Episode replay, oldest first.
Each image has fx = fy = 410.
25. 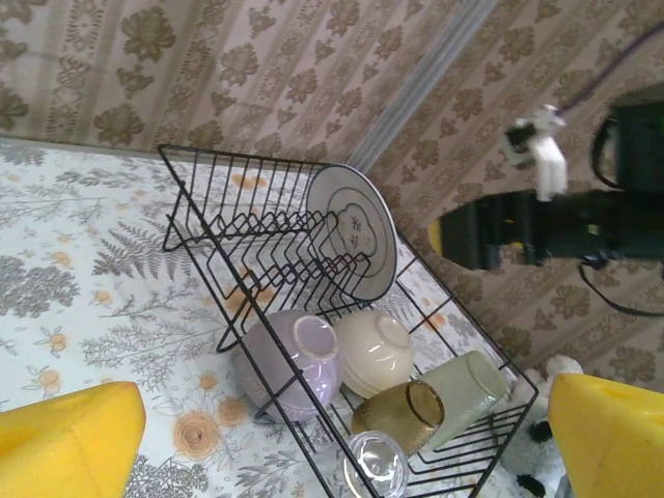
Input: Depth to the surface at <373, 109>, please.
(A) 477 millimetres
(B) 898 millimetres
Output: B
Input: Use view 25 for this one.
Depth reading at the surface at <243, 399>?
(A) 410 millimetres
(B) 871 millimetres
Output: A
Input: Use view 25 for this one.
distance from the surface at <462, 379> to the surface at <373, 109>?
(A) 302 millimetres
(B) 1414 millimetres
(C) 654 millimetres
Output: C
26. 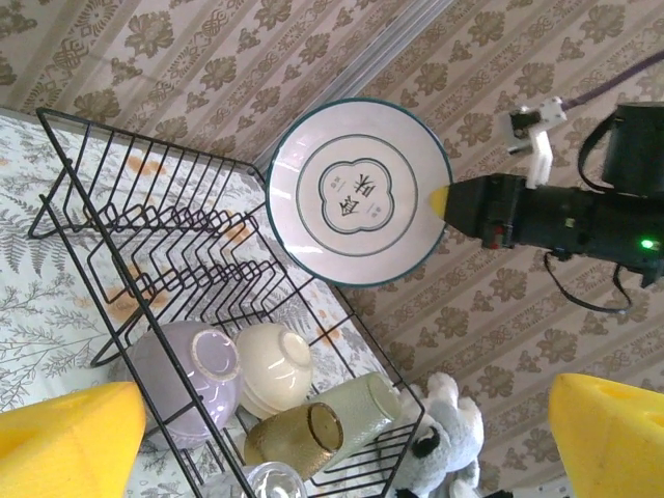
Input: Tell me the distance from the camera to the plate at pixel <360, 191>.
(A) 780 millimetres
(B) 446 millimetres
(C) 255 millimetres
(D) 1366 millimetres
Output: B
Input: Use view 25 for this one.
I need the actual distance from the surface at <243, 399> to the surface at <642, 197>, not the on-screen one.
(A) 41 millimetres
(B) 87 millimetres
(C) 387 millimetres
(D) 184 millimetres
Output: C
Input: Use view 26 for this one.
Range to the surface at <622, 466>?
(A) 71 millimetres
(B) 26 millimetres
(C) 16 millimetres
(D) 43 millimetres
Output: A
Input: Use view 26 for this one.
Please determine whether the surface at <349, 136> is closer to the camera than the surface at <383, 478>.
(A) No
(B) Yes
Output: B
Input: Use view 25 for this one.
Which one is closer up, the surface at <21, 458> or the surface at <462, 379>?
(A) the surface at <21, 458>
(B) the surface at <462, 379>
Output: A
